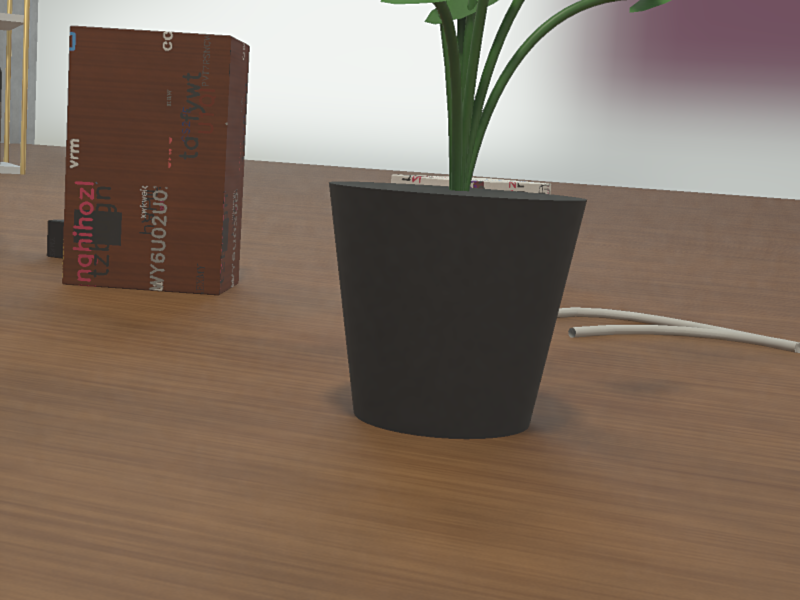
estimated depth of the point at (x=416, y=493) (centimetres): 34.5
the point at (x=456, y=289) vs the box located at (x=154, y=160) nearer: point at (x=456, y=289)
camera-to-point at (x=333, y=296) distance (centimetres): 77.9
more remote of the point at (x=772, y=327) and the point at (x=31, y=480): point at (x=772, y=327)
